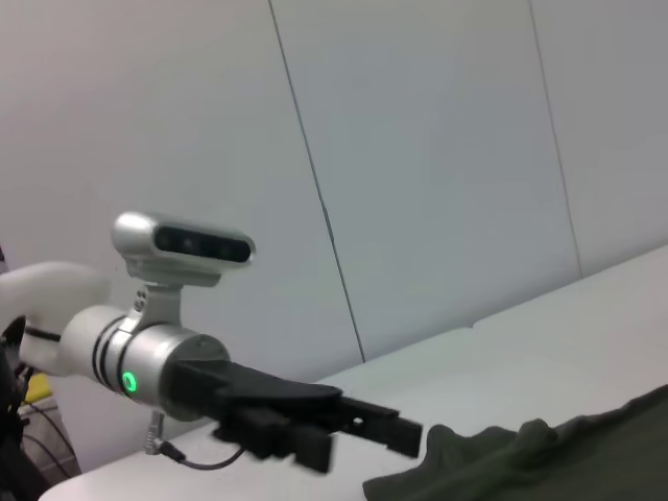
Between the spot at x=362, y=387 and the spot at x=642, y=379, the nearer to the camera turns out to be the spot at x=642, y=379.
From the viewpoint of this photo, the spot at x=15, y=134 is 75cm away.
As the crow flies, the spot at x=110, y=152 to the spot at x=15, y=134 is 10cm.
